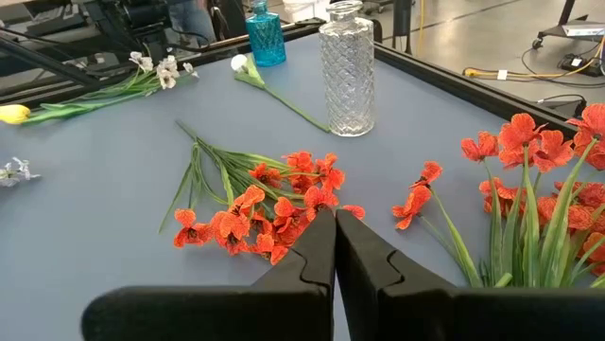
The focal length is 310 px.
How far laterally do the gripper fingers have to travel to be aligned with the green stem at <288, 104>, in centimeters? From here, 3.6 cm to the left.
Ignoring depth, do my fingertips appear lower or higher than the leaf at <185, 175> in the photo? The fingertips are lower in the photo.
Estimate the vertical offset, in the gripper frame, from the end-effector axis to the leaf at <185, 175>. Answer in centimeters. Shift 6.1 cm down.
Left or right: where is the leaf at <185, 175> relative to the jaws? Hmm, left.
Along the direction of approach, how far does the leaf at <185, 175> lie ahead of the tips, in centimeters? Something like 20.2 cm.
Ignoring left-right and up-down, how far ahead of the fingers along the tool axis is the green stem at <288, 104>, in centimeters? 32.9 cm from the fingertips.
